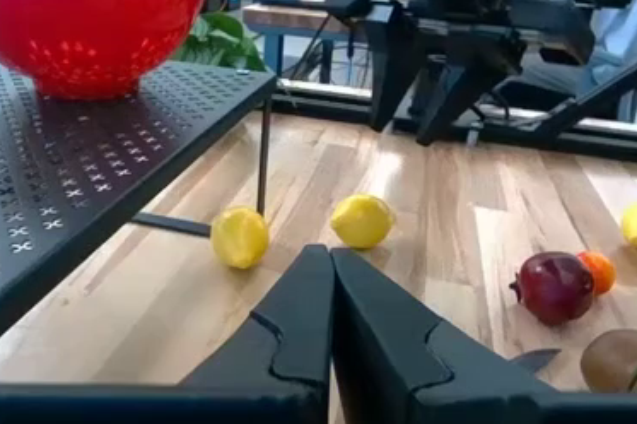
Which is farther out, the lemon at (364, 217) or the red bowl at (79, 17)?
The lemon, by depth.
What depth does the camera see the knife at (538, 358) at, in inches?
I'd estimate 13.5 in.
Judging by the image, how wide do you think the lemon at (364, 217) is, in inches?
roughly 1.8 in
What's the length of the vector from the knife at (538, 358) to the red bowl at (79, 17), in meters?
Just about 0.329 m.
